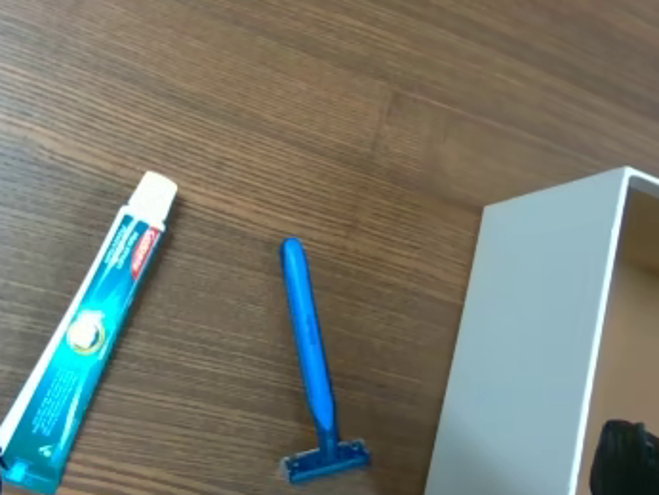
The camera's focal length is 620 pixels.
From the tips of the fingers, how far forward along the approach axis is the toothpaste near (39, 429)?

Approximately 124 mm.

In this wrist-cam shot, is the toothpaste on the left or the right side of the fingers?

Left.

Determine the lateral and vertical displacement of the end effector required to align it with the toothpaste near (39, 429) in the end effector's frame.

Left: 109 mm and down: 115 mm.

